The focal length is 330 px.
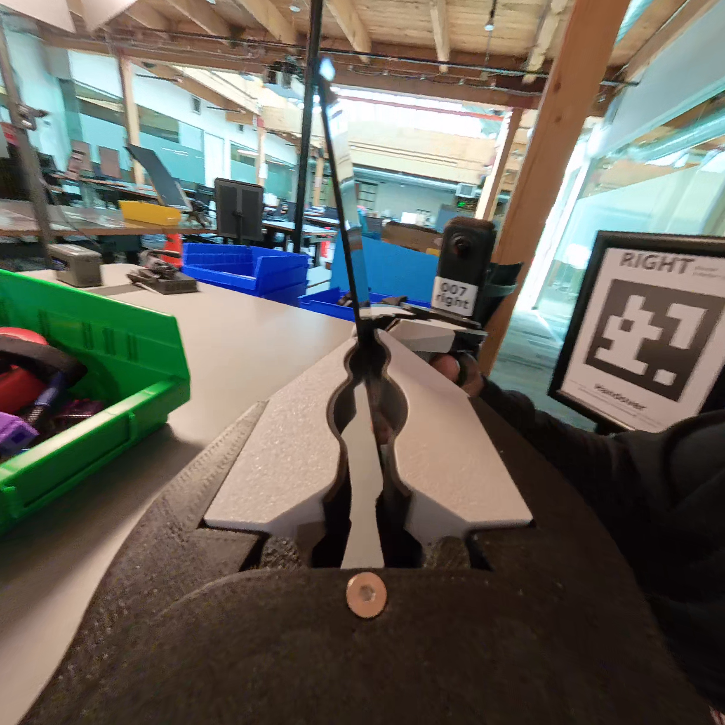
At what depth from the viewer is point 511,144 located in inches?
195.83

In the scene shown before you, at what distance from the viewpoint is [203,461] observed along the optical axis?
77 mm

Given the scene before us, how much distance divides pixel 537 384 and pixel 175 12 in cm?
698.6

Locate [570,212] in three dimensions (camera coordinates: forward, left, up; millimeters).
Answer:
(4661, -2910, 2094)

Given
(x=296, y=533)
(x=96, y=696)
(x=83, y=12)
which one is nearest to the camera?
(x=96, y=696)

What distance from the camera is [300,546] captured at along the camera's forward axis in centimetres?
7.0

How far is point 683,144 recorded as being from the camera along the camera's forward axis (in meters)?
3.297

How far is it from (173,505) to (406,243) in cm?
103.0

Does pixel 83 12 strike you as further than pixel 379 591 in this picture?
Yes

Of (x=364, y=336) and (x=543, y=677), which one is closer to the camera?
(x=543, y=677)

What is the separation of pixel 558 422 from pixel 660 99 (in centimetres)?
476.1

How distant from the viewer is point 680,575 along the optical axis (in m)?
0.256

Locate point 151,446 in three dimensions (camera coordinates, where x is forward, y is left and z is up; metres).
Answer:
(0.282, 0.179, -0.071)

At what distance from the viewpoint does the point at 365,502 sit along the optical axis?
10.43 inches

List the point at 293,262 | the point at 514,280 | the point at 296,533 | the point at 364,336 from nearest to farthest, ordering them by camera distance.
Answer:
the point at 296,533 < the point at 364,336 < the point at 293,262 < the point at 514,280

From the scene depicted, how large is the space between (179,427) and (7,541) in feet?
0.422

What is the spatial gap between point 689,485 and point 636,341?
288 mm

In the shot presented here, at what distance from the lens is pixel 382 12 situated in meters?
4.195

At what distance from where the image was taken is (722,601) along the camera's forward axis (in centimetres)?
21.6

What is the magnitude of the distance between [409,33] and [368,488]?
6183 millimetres

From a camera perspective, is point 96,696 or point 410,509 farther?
point 410,509

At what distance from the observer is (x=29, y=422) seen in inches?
9.42

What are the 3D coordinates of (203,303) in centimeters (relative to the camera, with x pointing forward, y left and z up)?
(63.2, 29.9, 11.1)
